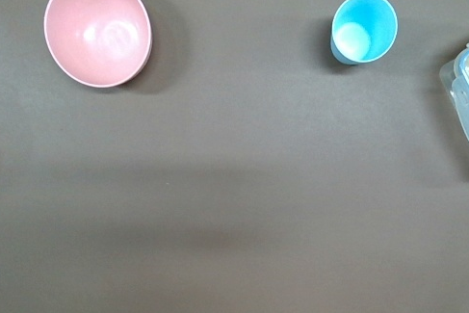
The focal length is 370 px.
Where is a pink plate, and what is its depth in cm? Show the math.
Location: (96, 19)
Opposite edges: (44, 31), (150, 31)
Size in pixels = 150 − 44 = 106 px
Actual size ≈ 13.4 cm
Distance = focal length × actual size / size in pixels = 370 × 13.4 / 106 = 46.8 cm
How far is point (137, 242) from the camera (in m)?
0.58
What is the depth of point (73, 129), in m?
0.55
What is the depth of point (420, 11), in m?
0.51
